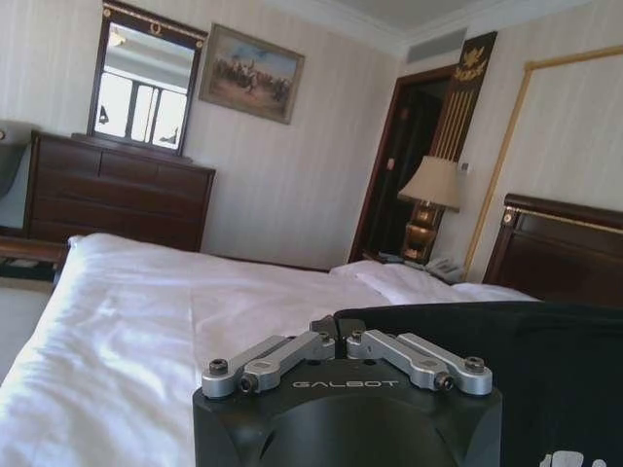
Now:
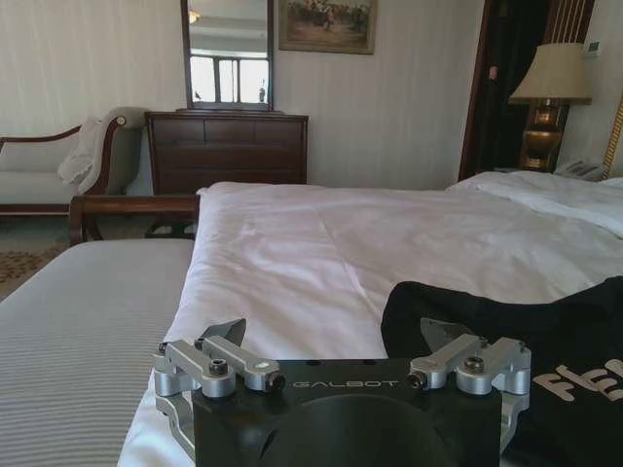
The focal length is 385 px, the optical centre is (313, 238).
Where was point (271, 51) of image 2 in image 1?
[189, 99]
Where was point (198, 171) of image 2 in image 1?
[82, 203]
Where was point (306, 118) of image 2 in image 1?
[213, 171]
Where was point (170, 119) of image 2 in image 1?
[62, 143]
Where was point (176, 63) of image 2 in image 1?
[83, 86]
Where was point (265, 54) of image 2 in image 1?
[183, 101]
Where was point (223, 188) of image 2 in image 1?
[98, 243]
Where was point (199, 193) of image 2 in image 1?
[70, 241]
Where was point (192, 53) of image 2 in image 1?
[103, 81]
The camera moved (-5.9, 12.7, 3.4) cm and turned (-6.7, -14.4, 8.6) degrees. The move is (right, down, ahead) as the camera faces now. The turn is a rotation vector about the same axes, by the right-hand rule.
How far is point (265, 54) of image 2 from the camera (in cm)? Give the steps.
In image 1: (183, 101)
Lens distortion: small
Corrected for the turn = (183, 101) rotated by (6.7, 14.4, -8.6) degrees = (259, 72)
Shift in y = 72 - 54 = 18 px
Pixels from centre = 72 - 238 = -166 px
Depth = (focal length * move down - pixels from centre * move ahead) / shift = (385 * 12.7 - (-166) * 3.4) / 18 = (4889.5 - (-564.4)) / 18 = 5453.9 / 18 = 303.0 cm
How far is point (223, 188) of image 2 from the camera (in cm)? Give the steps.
In image 1: (98, 243)
Lens distortion: small
Corrected for the turn = (98, 243) rotated by (6.7, 14.4, -8.6) degrees = (211, 222)
Shift in y = 222 - 188 = 34 px
Pixels from centre = 222 - 238 = -16 px
Depth = (focal length * move down - pixels from centre * move ahead) / shift = (385 * 12.7 - (-16) * 3.4) / 34 = (4889.5 - (-54.4)) / 34 = 4943.9 / 34 = 145.4 cm
